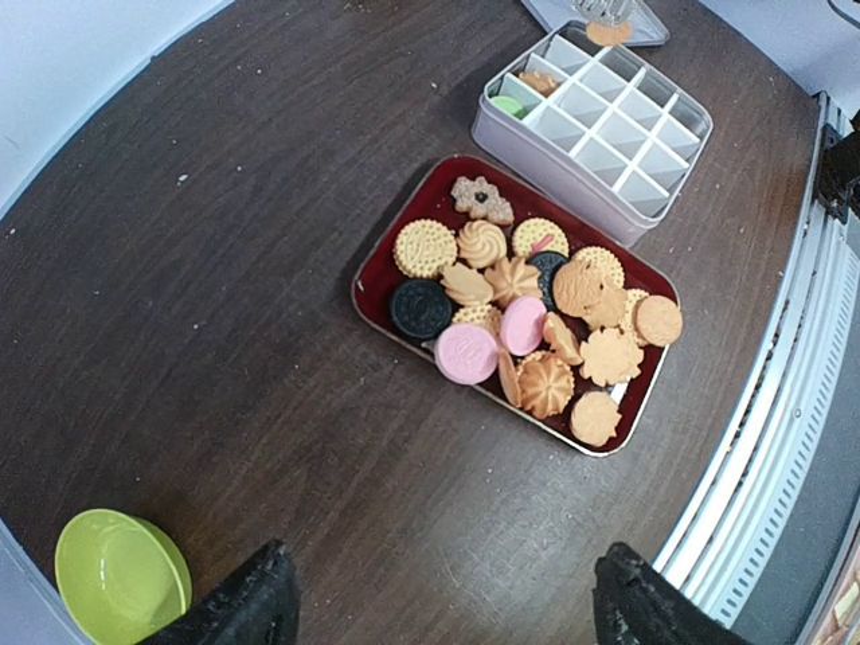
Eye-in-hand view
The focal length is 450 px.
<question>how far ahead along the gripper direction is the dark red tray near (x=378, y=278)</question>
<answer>261 millimetres</answer>
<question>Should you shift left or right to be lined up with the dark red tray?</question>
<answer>Left</answer>
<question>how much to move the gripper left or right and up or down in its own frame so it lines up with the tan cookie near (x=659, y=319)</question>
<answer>Right by 173 millimetres; down by 40 millimetres</answer>
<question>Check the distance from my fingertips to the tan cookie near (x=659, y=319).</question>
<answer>309 millimetres</answer>
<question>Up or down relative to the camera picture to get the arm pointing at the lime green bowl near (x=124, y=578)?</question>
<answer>Down</answer>
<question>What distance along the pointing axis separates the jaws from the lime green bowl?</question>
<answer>90 millimetres</answer>
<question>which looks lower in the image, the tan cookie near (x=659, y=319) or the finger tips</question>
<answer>The finger tips</answer>
